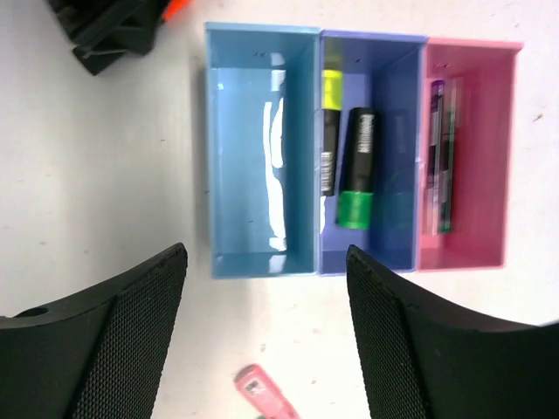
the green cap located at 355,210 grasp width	28 mm
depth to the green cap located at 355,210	296 mm
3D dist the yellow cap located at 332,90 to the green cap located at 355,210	103 mm
